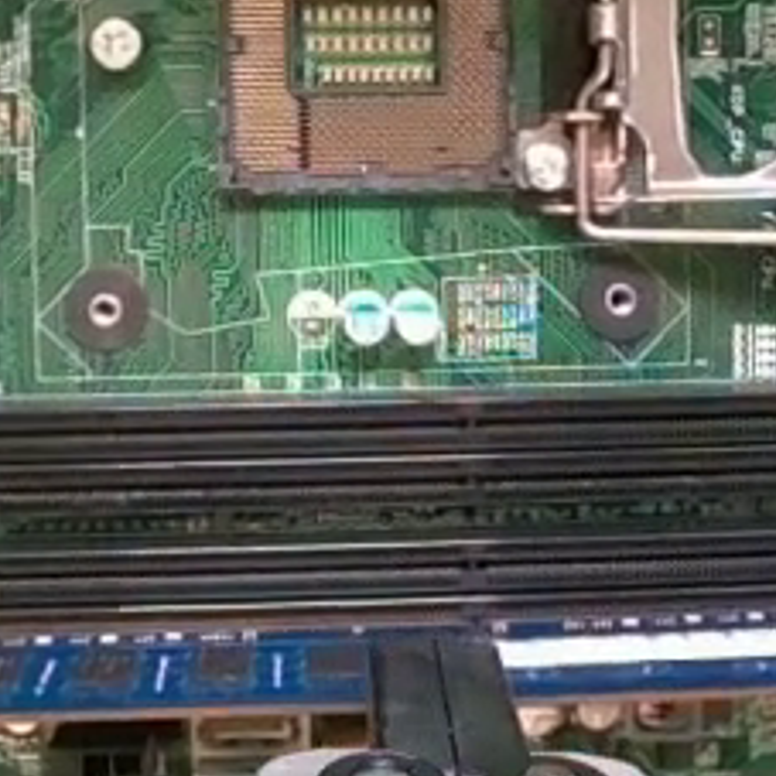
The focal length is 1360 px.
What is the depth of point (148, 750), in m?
0.189
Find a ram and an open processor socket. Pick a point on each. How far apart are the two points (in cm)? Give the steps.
Ram: pixel (302, 668), depth ≈ 18.1 cm
Open processor socket: pixel (364, 46), depth ≈ 19.5 cm
Offset in the image plane ≈ 8.6 cm
Depth offset = 19.5 - 18.1 = 1.4 cm
Straight-line distance = √(offset in the image plane² + depth offset²) = √(8.6² + 1.4²) = 8.7 cm
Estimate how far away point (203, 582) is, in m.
0.193
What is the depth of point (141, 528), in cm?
19.3
